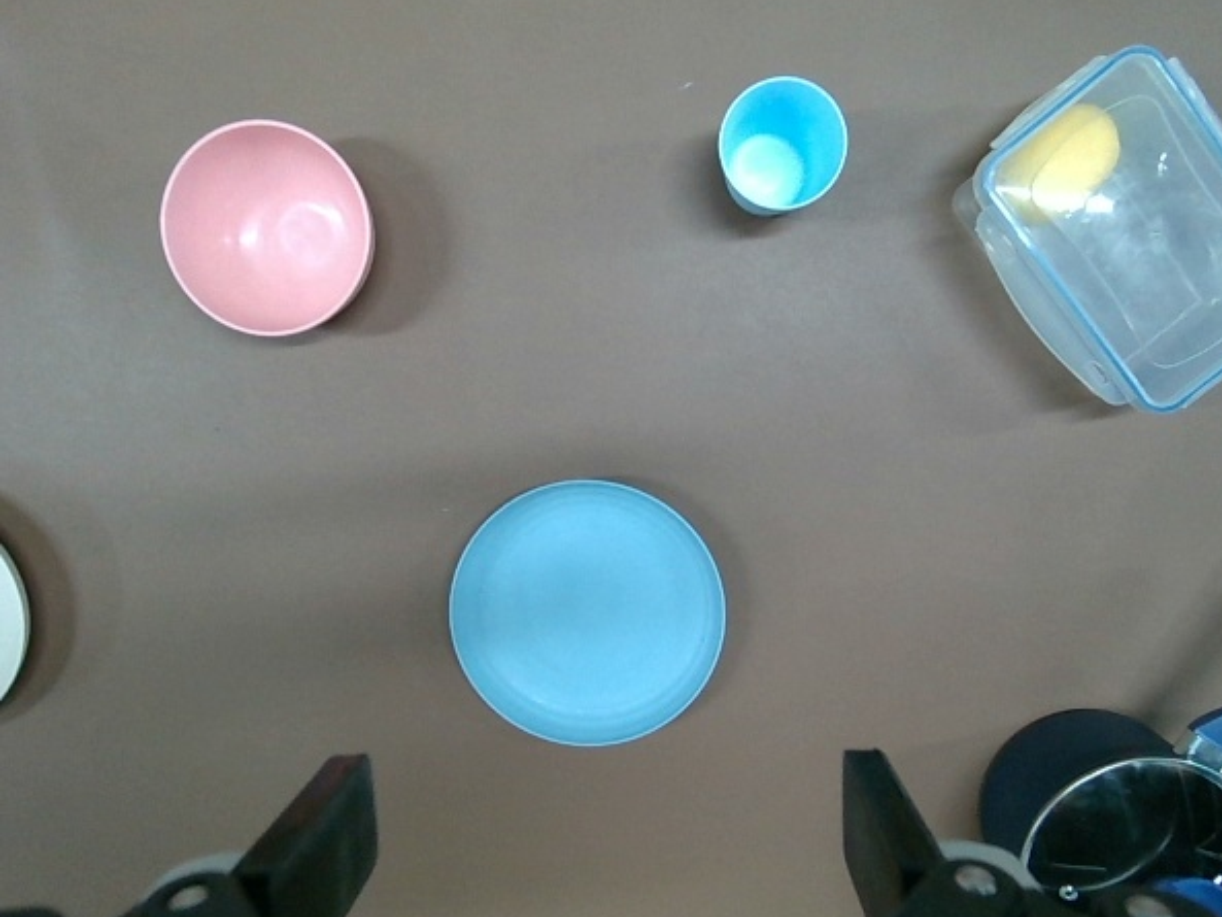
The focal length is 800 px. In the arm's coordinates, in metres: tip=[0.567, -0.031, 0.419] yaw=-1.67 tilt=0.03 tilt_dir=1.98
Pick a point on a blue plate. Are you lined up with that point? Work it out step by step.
Blue plate: pixel (588, 615)
Spot straight below the gripper: (661, 478)
Offset right in the picture ≈ -0.055 m
Offset up in the picture ≈ -0.102 m
Picture right, in the arm's axes = (cos(yaw), sin(yaw)) = (cos(-1.67), sin(-1.67)) = (-0.099, -0.995)
Picture up, in the arm's axes = (-sin(yaw), cos(yaw)) = (0.995, -0.099)
Move = offset right × picture right + offset up × picture up = -0.055 × (-0.099, -0.995) + (-0.102) × (0.995, -0.099) = (-0.096, 0.065) m
Target = tip + move = (0.567, -0.031) + (-0.096, 0.065) = (0.471, 0.034) m
Length of the move = √((-0.096)² + 0.065²) = 0.116 m
Lined up (within 0.02 m)? 0.116 ≥ 0.02, so no
